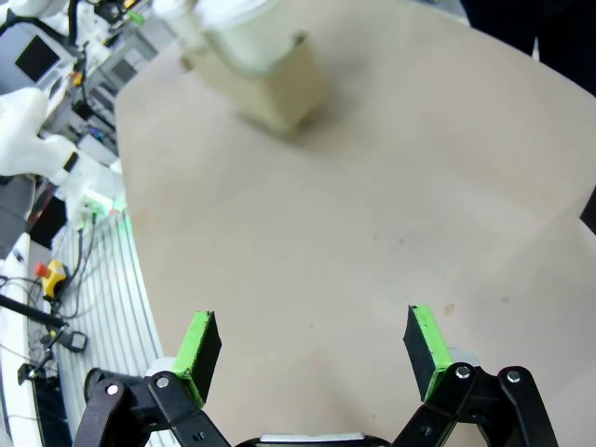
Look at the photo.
* **the spot at pixel (x=509, y=83) distance to camera:** 0.323 m
* **the spot at pixel (x=509, y=83) to the spot at pixel (x=462, y=239) straight line:** 0.217 m
* **the spot at pixel (x=348, y=15) depth (from camera):** 0.518 m
* **farthest of the spot at pixel (x=462, y=239) and the spot at pixel (x=113, y=34):** The spot at pixel (x=113, y=34)
